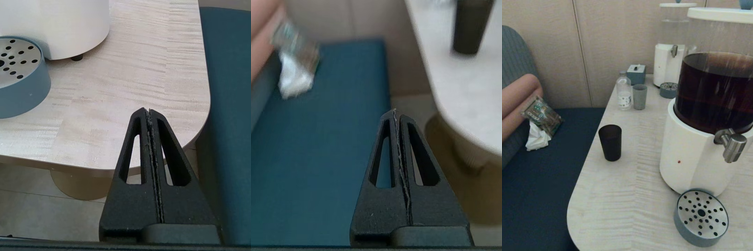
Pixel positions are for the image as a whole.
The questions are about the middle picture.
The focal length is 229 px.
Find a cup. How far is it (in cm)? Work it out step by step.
Position in the image: (469, 26)
Edges: (453, 25), (485, 28)
Span in the image = sqrt((485 - 453)^2 + (28 - 25)^2) = 32 px
Actual span ≈ 6.4 cm
Distance = focal length * actual span / span in the image = 229 * 6.4 / 32 = 45.8 cm
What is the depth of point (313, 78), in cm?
99.3
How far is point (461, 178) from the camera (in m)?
1.113
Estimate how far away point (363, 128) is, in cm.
73.9
